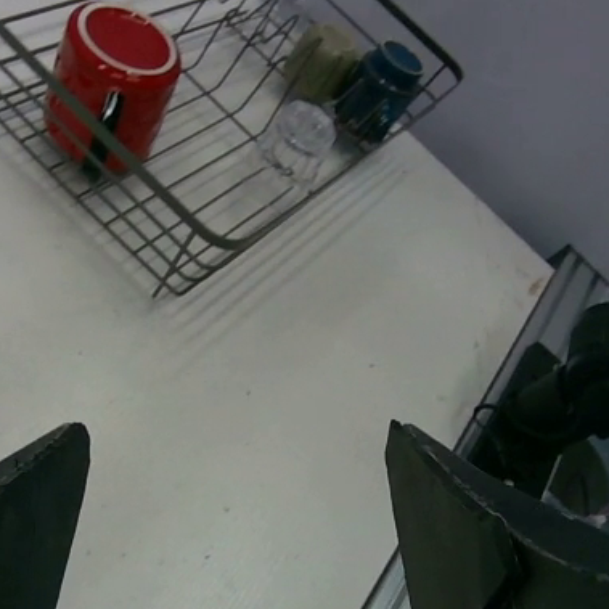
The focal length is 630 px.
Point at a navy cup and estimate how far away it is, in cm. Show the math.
Pixel: (383, 87)
Endpoints: (351, 132), (409, 49)
Apparent size = √((409 − 351)² + (132 − 49)²) = 101 px
Real size ≈ 9.5 cm
Distance = focal length × real size / apparent size = 630 × 9.5 / 101 = 59.3 cm
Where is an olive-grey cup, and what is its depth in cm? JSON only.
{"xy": [323, 65], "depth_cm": 61.4}
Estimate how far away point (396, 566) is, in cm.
45.7
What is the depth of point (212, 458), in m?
0.435
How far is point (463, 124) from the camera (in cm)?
75.0
